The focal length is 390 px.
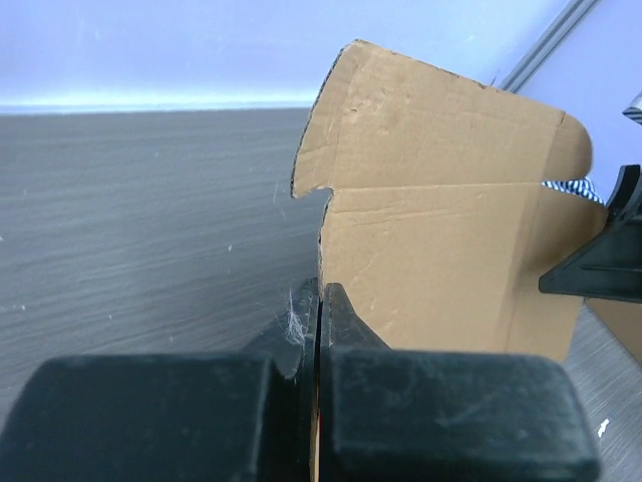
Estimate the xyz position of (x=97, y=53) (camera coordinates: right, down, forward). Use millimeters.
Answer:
(-244, -207, 424)

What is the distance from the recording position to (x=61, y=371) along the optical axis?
0.112 feet

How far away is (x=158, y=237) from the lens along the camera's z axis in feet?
1.301

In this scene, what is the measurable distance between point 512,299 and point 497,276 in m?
0.034

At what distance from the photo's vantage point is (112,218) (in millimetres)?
390

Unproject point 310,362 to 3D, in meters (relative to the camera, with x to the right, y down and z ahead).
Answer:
(-0.002, 0.024, 0.079)

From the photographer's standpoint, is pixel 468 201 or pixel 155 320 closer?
pixel 468 201

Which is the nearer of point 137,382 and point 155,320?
point 137,382

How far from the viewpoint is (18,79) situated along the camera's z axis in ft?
1.347

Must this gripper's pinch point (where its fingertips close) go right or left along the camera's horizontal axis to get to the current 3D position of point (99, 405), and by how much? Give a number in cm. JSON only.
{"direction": "left", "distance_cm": 1.6}

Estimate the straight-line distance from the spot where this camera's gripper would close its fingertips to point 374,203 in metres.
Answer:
0.059

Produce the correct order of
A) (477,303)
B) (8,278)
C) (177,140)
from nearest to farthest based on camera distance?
(477,303) → (8,278) → (177,140)

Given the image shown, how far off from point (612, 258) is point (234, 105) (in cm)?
46.5

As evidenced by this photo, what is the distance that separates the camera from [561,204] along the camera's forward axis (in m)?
0.292

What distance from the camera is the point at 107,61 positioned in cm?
43.6

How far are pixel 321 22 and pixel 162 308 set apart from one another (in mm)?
411

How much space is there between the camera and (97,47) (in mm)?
418

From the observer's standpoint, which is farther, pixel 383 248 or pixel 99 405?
pixel 383 248

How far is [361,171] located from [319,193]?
33.2 cm

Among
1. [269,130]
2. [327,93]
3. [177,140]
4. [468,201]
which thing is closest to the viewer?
[327,93]

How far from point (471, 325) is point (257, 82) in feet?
1.454

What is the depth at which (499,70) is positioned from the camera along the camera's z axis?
786 mm

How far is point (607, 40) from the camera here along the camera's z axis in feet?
2.221

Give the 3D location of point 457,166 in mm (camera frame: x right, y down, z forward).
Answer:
(75, -42, 215)

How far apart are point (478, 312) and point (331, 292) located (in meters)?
0.176

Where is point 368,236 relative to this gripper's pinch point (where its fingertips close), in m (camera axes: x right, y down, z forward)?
(0.025, -0.020, 0.041)

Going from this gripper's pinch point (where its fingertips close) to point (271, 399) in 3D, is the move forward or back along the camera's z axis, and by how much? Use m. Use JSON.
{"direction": "back", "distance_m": 0.108}
